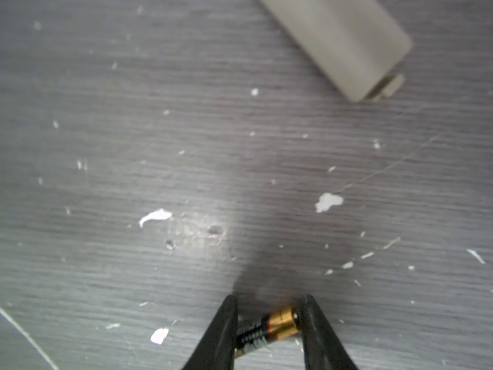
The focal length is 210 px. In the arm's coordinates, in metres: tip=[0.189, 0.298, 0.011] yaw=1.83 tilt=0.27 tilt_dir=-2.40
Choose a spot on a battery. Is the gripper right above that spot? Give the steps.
Battery: pixel (284, 323)
Going straight down, the gripper lands at: (268, 301)
Offset right in the picture ~ 0.008 m
Offset up in the picture ~ -0.006 m
Picture right, in the arm's axes = (cos(yaw), sin(yaw)) = (cos(1.83), sin(1.83)) = (-0.256, 0.967)
Picture up, in the arm's axes = (-sin(yaw), cos(yaw)) = (-0.967, -0.256)
Move = offset right * picture right + offset up * picture up = 0.008 * (-0.256, 0.967) + (-0.006) * (-0.967, -0.256) = (0.004, 0.009) m
Goal = tip + move = (0.189, 0.298) + (0.004, 0.009) = (0.193, 0.307) m
Distance to move = sqrt(0.004**2 + 0.009**2) = 0.010 m
Lined up (within 0.02 m)? 0.010 < 0.02, so yes
